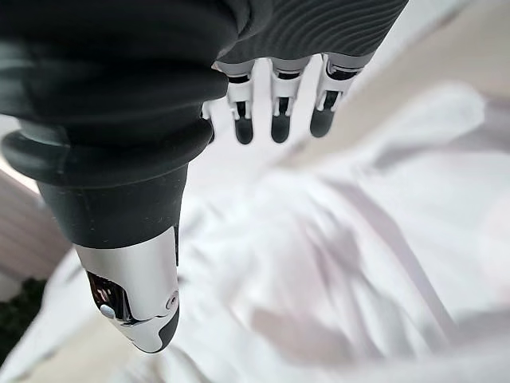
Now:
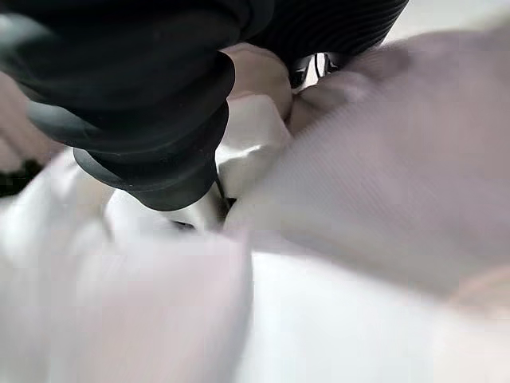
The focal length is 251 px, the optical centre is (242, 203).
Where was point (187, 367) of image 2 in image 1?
out of view
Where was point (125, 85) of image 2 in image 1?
on the gripper
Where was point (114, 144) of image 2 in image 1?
on the gripper
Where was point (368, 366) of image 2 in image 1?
out of view
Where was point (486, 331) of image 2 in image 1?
out of view
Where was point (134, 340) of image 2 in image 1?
out of view
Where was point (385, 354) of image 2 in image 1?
out of view
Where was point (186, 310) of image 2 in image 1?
out of view
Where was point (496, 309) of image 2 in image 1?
out of view
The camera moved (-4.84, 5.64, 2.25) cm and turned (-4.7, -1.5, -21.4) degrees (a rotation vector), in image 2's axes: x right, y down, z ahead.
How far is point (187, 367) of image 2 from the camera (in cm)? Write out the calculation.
Same point in image 1: out of view, so can't triangulate
Estimated depth ≈ 9.3 cm
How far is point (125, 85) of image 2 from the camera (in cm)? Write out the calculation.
Same point in image 1: it moves with the camera, so can't triangulate
Estimated depth ≈ 5.4 cm
